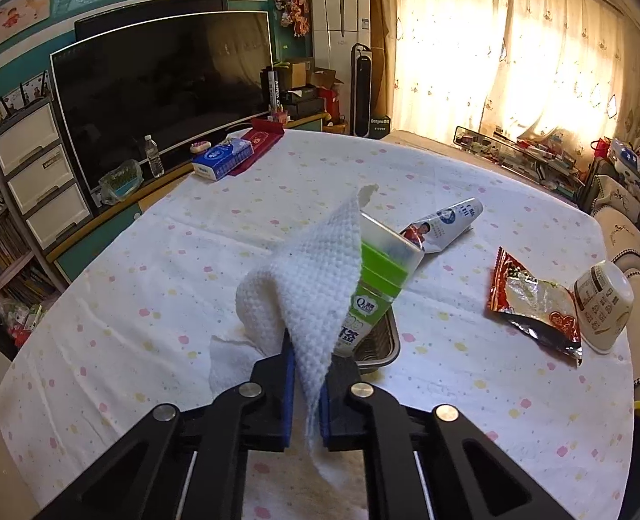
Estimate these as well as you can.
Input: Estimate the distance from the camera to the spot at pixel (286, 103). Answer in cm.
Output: 174.4
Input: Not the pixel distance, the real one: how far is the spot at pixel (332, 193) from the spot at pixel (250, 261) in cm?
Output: 13.1
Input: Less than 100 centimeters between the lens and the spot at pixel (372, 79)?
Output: no
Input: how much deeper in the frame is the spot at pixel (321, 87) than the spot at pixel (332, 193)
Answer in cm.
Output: 160.3
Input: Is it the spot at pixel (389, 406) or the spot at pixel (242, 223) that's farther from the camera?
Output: spot at pixel (242, 223)
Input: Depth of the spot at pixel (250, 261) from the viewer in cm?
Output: 22.5
